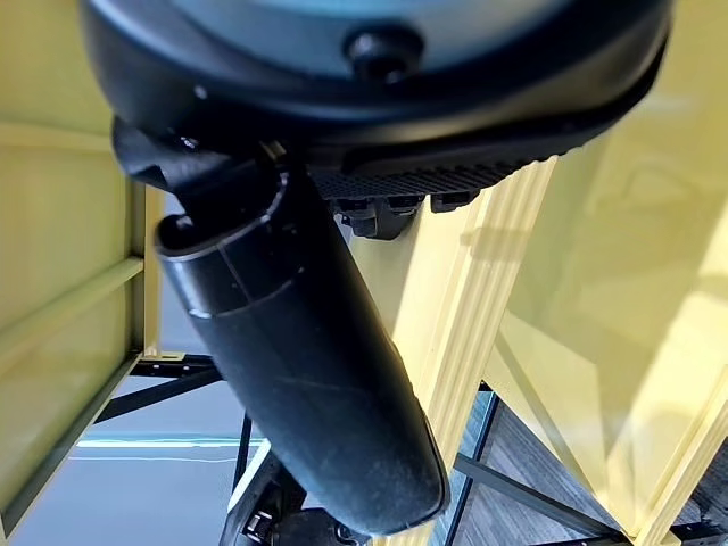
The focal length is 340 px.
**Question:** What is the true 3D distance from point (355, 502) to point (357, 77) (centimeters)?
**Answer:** Looks like 8.9 cm.

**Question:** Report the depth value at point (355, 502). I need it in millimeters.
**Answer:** Around 83 mm.

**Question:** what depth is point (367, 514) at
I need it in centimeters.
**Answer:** Depth: 8.6 cm.

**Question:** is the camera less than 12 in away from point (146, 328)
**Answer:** No

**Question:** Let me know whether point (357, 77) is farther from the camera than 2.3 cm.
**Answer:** Yes

